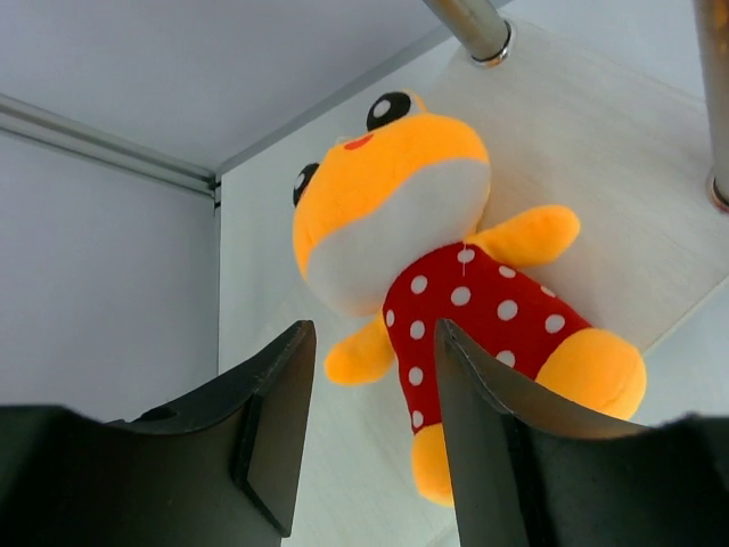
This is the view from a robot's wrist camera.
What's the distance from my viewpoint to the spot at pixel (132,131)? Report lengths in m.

Around 0.516m.

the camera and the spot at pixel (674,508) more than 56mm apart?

No.

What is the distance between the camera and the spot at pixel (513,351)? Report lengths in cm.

Somewhere near 17.2cm.

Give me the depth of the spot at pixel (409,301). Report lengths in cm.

The depth is 19.6cm.

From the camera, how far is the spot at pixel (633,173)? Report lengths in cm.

I'd estimate 20.5cm.

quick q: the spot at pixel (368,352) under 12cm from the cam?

No.

